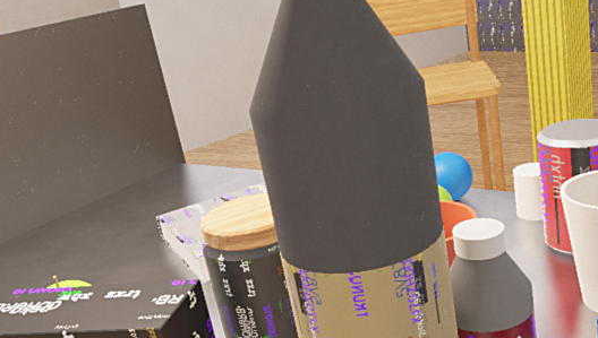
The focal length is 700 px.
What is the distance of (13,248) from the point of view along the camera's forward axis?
93.2cm

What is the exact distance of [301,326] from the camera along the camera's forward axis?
364mm

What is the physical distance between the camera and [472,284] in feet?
1.298

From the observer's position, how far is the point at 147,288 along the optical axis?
49.2 centimetres

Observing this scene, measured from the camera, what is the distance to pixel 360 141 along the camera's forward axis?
31.0 centimetres

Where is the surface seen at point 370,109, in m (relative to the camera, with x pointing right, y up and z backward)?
(0.032, 0.026, -0.307)

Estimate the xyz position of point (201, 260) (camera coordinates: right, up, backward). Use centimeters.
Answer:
(-9.9, -9.3, -71.1)

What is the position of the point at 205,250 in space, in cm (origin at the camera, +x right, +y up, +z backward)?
(-6.8, -5.9, -51.0)

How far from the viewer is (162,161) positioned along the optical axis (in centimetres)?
115.2

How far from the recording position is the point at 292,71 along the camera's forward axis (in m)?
0.315

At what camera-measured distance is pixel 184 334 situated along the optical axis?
461 mm

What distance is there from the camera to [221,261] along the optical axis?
49.2 centimetres
